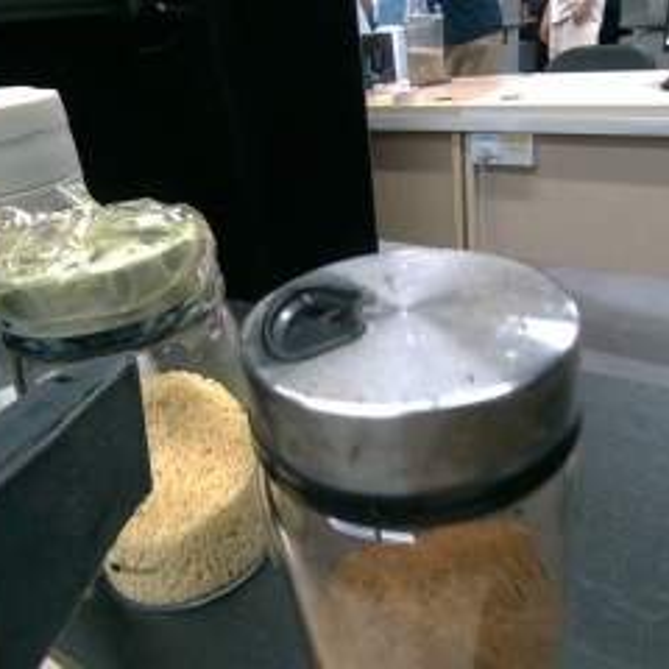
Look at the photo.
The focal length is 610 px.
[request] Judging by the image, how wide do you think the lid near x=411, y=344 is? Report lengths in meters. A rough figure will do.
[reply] approx. 0.05 meters
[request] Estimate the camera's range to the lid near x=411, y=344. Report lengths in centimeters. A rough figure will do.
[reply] approx. 9 centimeters
